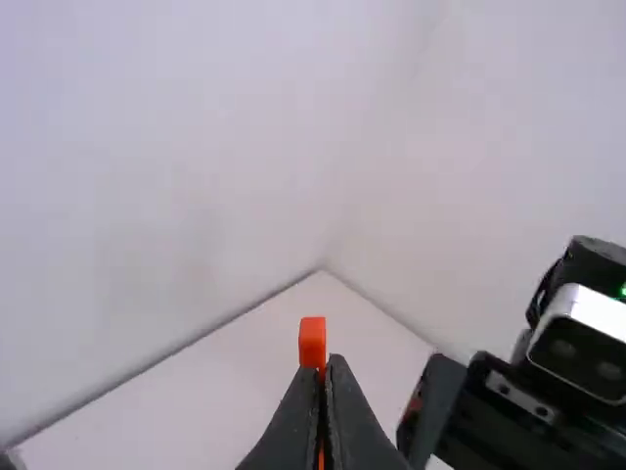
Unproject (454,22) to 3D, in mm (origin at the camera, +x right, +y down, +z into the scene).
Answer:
(290, -474, 827)

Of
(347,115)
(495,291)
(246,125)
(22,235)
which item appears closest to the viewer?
(22,235)

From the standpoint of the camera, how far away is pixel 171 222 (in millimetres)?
488

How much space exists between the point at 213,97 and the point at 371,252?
679 millimetres

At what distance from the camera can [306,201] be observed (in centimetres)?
79.3

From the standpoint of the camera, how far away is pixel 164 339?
614mm

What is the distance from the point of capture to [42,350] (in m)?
0.42

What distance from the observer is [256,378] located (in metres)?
0.66

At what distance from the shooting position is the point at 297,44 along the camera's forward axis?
0.51 metres

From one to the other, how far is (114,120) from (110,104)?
0.67 inches

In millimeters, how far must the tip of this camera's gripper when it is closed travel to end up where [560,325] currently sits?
131

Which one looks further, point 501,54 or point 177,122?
point 501,54

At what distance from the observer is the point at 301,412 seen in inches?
2.61

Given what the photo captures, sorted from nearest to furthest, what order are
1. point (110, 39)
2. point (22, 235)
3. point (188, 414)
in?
1. point (110, 39)
2. point (22, 235)
3. point (188, 414)

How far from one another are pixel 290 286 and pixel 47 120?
715 mm

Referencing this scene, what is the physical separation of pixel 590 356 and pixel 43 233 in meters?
0.42

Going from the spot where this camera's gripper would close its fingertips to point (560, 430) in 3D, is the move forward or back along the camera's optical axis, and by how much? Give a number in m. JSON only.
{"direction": "forward", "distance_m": 0.095}

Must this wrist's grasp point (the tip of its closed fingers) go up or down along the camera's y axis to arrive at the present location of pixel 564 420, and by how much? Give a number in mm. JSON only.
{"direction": "down", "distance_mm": 57}

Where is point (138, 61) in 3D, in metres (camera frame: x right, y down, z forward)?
(-0.165, -0.160, 0.341)

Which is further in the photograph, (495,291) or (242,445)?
(495,291)

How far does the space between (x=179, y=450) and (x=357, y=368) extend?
0.39 m

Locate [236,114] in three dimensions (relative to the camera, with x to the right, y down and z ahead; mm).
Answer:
(-108, -158, 483)

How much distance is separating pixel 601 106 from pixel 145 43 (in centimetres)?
81.4

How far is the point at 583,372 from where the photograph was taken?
17.4 centimetres

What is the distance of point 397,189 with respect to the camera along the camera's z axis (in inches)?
37.85

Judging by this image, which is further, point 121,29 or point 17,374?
point 17,374

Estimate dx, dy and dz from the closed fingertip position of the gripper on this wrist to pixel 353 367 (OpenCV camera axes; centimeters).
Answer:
(6.6, 23.2, 69.6)
